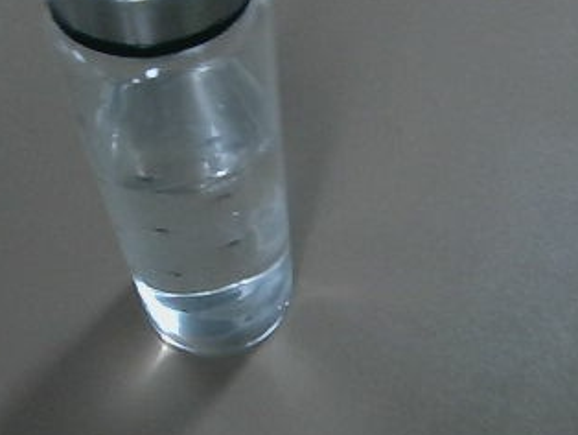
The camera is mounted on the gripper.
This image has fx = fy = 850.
Relative to the camera, the surface at [183, 244] sits at a depth of 0.27 metres.
Relative to the camera, the surface at [503, 120] sits at a depth of 0.38 metres.
Relative to the camera, the surface at [100, 270] sits at a depth of 0.35 metres.
Relative to the camera, the surface at [381, 153] sits at a depth of 0.38 metres.
Relative to the camera, the surface at [566, 262] sits at a depth of 0.34 metres.
